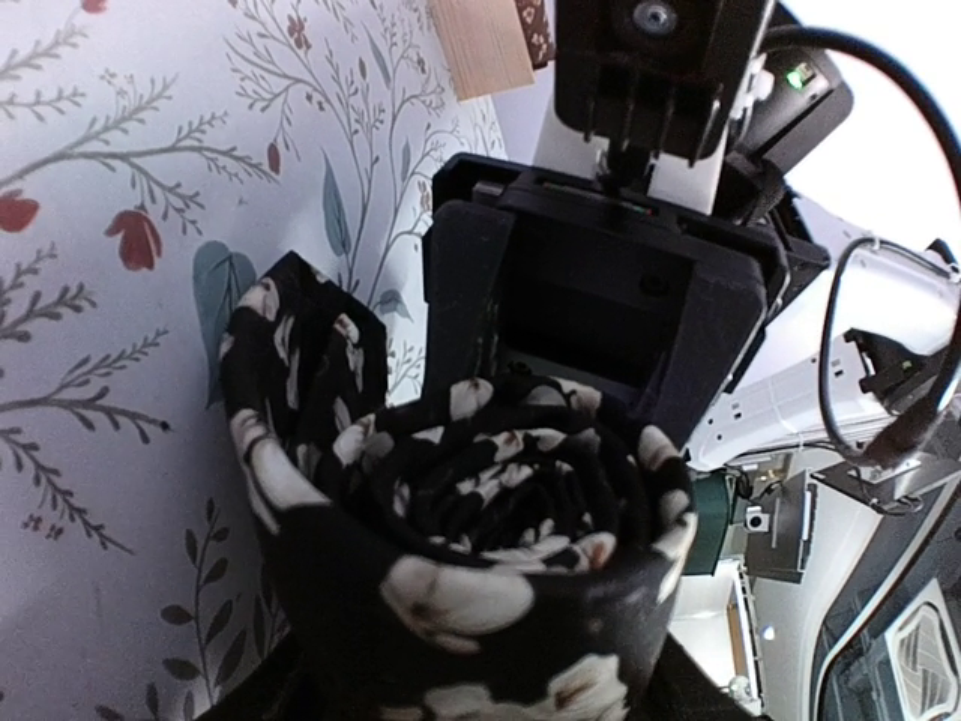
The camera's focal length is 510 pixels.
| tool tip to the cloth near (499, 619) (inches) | 2.2 |
